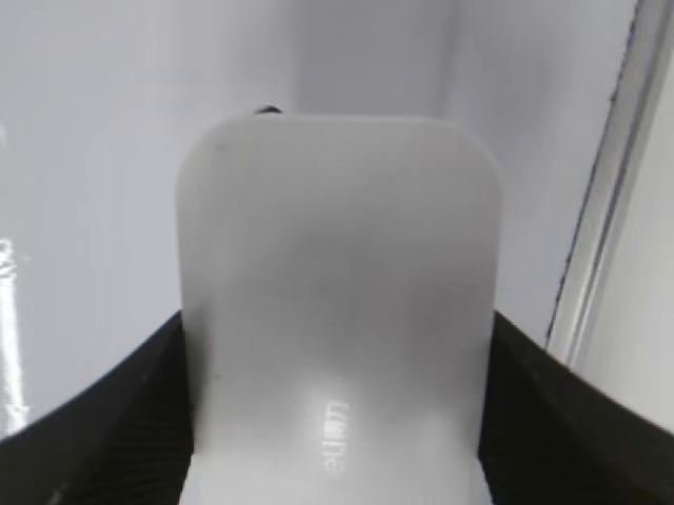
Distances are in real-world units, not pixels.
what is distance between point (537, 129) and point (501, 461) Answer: Between point (537, 129) and point (501, 461), the distance is 15.9 cm.
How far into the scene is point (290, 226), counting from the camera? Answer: The photo places point (290, 226) at a depth of 9.8 cm.
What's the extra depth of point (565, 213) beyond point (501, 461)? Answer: Point (565, 213) is more remote from the camera than point (501, 461) by 13.2 cm.
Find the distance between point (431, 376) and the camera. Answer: Point (431, 376) is at a depth of 10.4 cm.
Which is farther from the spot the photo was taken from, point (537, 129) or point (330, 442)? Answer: When point (537, 129) and point (330, 442) are compared by camera distance, the farther is point (537, 129).
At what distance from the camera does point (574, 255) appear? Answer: Point (574, 255) is at a depth of 23.5 cm.
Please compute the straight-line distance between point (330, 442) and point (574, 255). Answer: Taking depth into account, point (330, 442) and point (574, 255) are 17.1 cm apart.
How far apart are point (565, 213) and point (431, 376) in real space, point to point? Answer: The distance separating point (565, 213) and point (431, 376) is roughly 15.4 cm.
